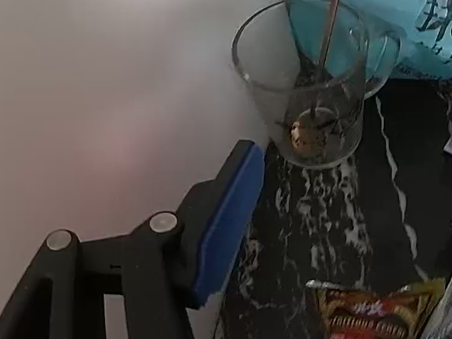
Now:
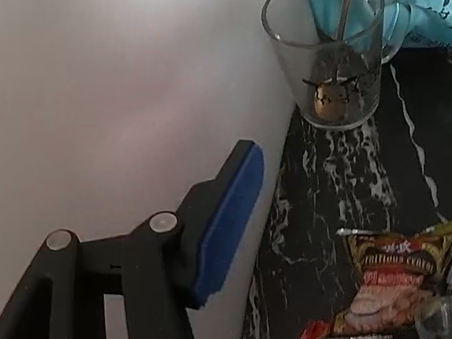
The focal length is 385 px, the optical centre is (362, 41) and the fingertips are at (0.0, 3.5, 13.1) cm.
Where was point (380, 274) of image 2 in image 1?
[347, 337]
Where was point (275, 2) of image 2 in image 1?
[248, 31]
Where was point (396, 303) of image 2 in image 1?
out of view
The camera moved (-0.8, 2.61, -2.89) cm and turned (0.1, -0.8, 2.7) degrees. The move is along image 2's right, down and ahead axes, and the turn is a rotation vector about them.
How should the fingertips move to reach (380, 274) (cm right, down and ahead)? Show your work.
In image 1: (347, 337)
Lens distortion: too large to triangulate
Estimated depth ≈ 18.6 cm
Right of the camera ≈ 1.0 cm
Down from the camera ≈ 12.9 cm
Offset = (right, down, depth) − fingertips = (1.0, 12.9, 18.6) − (0.0, 3.5, 13.1) = (1.0, 9.4, 5.5) cm
Would closing now pinch that exact spot? no
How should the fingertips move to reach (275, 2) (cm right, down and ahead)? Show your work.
In image 1: (248, 31)
Lens distortion: small
Without the rotation = (248, 31) rotated by (-0.1, 0.8, -2.7) degrees = (253, 37)
Disparity in y = 37 − 2 = 35 px
Pixels from centre = 37 − 41 = -4 px
Depth = (focal length × move down − pixels from centre × move ahead) ÷ disparity = (385 × 2.61 − (-4) × (-2.89)) ÷ 35 = (1004.85 − 11.56) ÷ 35 = 993.29 ÷ 35 = 28.4 cm
Right of the camera ≈ -6.6 cm
Down from the camera ≈ -2.9 cm
Offset = (right, down, depth) − fingertips = (-6.6, -2.9, 28.4) − (0.0, 3.5, 13.1) = (-6.6, -6.4, 15.3) cm
Would closing now pinch that exact spot? no
